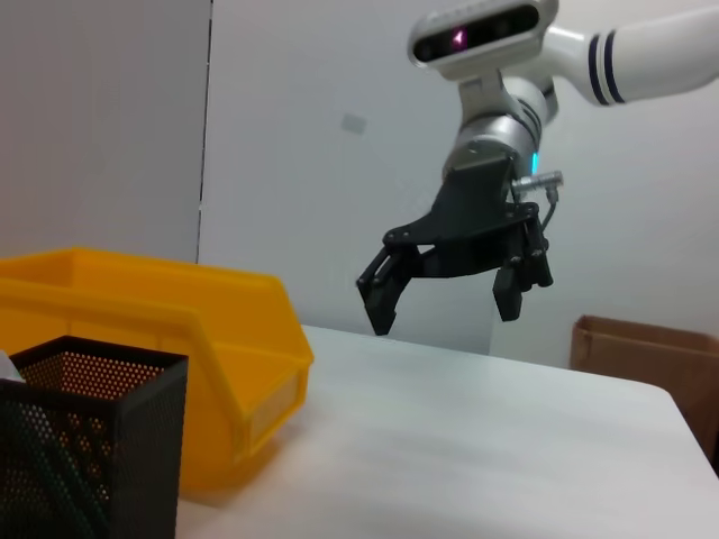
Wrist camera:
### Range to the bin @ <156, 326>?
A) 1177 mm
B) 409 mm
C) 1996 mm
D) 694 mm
B)

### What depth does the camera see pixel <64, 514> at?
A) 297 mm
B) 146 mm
A)

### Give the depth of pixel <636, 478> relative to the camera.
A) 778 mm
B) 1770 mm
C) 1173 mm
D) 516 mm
D)

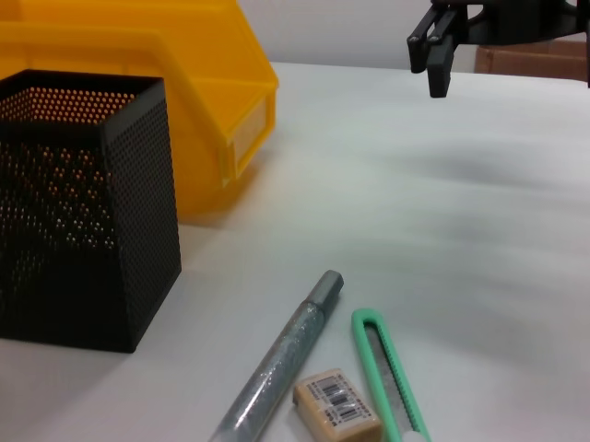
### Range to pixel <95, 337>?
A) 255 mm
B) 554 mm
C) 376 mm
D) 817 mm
A)

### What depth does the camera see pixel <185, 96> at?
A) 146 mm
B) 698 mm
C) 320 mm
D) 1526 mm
C)

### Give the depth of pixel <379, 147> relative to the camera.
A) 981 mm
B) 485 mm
B)

